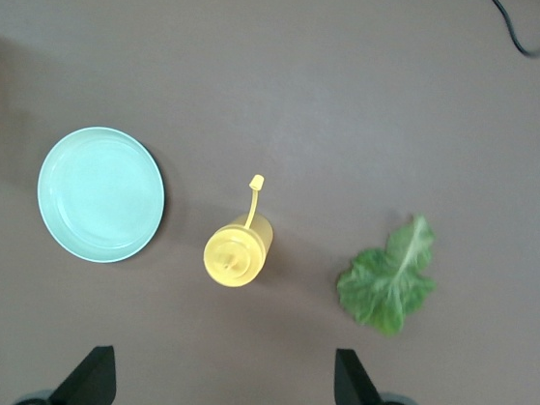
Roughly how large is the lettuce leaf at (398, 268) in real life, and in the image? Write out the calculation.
True span: about 16.2 cm
Edges: (355, 319), (431, 231)
Span in the image = sqrt((431 - 355)^2 + (319 - 231)^2) = 116 px
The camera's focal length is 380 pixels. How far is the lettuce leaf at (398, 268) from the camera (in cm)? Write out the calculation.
Distance = focal length * true span / span in the image = 380 * 16.2 / 116 = 53.1 cm
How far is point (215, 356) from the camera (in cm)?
57.3
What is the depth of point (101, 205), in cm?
56.6
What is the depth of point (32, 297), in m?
0.607
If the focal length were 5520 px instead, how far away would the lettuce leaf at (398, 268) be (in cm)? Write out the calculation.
Distance = focal length * true span / span in the image = 5520 * 16.2 / 116 = 770.9 cm
